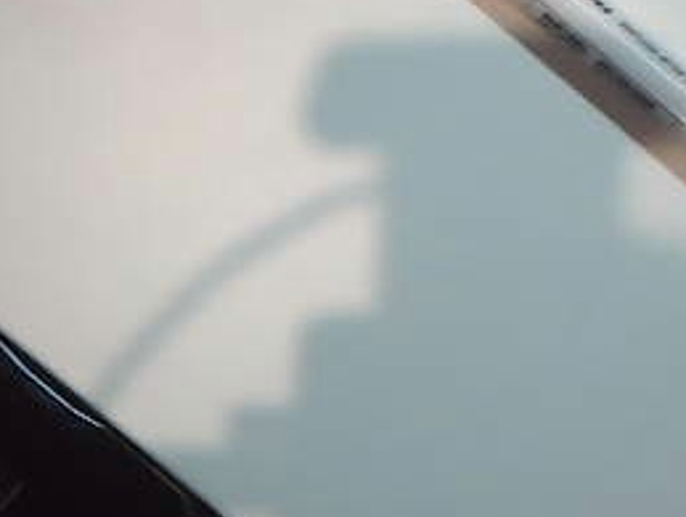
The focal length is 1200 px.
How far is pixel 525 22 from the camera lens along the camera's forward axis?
0.289 meters

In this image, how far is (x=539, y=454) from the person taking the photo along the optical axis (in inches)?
11.79

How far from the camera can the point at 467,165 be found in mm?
293

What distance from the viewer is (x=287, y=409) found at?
0.298m

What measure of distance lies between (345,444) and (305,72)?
9.1 cm

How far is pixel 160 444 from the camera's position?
29.9 centimetres

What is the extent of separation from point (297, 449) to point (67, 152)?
9.2 centimetres

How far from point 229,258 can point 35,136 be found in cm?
5.6

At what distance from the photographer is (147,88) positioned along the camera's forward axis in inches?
11.43

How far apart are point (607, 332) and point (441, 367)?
0.042 metres

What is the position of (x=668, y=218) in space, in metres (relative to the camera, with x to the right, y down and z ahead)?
(0.079, -0.010, 0.294)

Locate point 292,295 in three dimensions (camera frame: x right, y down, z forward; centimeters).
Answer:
(-1.2, 0.9, 29.6)

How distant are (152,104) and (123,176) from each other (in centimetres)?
1.9

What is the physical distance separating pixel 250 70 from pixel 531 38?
0.069 meters

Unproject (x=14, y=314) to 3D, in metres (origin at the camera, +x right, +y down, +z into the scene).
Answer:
(-0.080, 0.013, 0.296)

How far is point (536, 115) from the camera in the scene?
11.48 inches

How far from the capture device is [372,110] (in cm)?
29.1

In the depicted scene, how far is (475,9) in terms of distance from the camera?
28.9 centimetres
